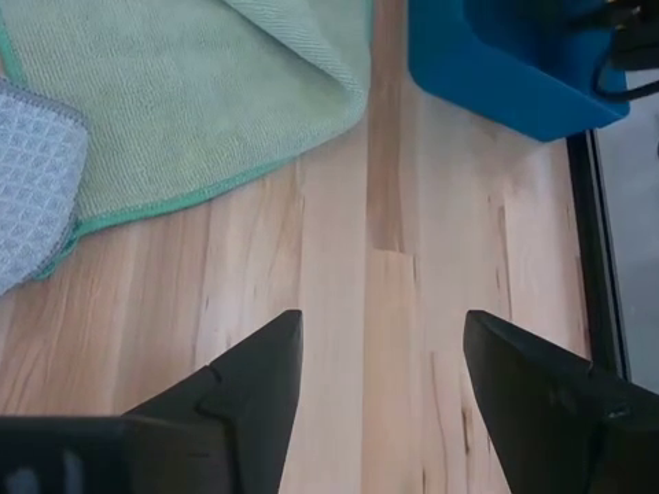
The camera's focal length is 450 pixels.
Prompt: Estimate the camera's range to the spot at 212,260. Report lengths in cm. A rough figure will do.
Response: ~23 cm

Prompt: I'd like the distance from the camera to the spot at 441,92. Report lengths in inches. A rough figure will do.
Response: ~13 in

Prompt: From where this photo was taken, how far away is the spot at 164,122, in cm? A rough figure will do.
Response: ~24 cm

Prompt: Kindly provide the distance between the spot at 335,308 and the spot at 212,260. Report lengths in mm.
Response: ~76 mm

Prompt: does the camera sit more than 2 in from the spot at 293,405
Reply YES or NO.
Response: YES

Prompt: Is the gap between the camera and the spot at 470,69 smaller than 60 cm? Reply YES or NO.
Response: YES

